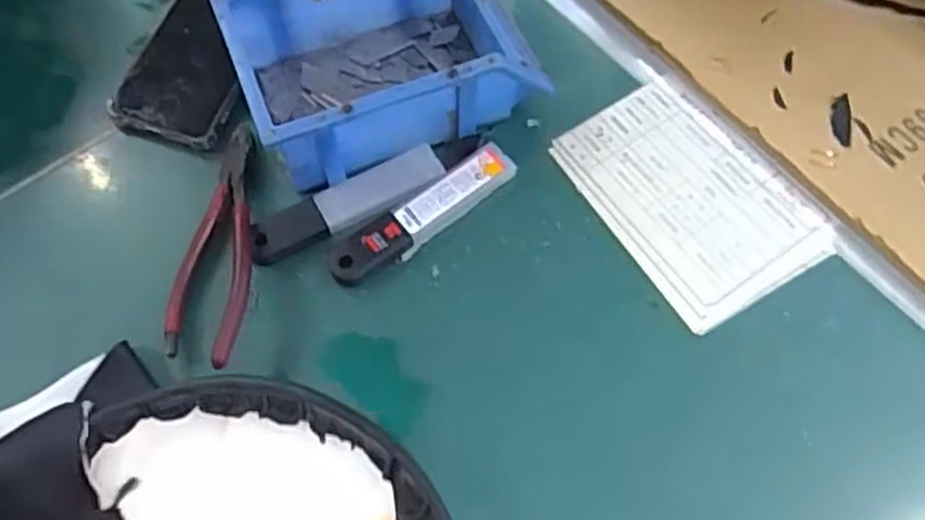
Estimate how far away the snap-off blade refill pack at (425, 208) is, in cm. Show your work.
Edge pixels: (334, 278), (510, 157)
Real size ≈ 12.8 cm
Size in the image = √((510 - 334)² + (278 - 157)²) = 214 px
Focal length ≈ 800 px
Distance from the camera = focal length · real size / size in the image = 800 · 12.8 / 214 = 47.9 cm
